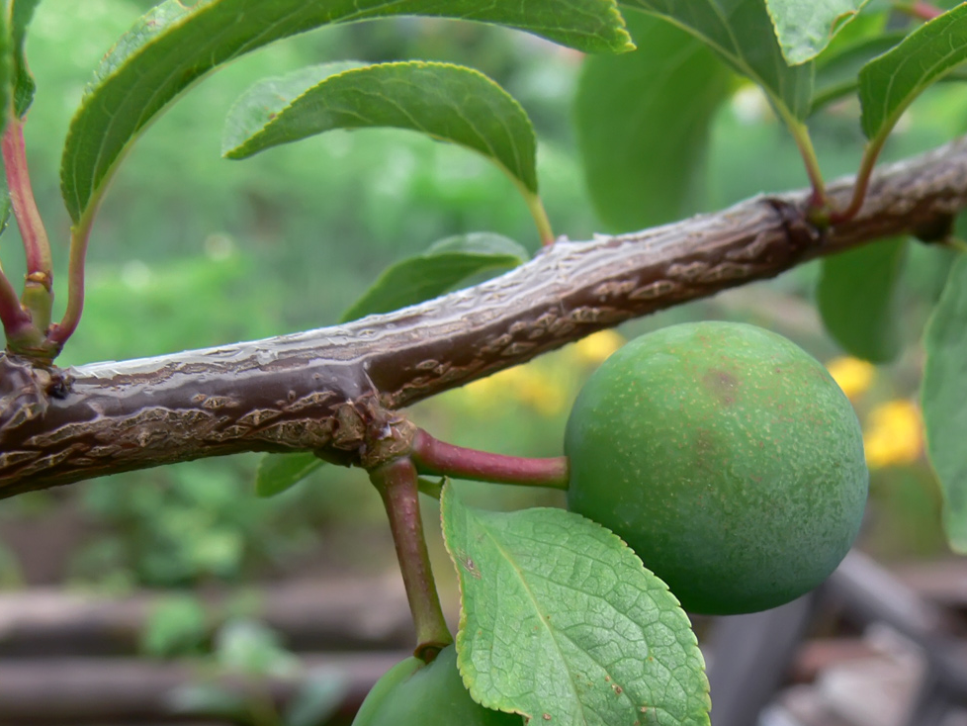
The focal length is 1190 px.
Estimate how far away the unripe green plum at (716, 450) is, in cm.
12.3
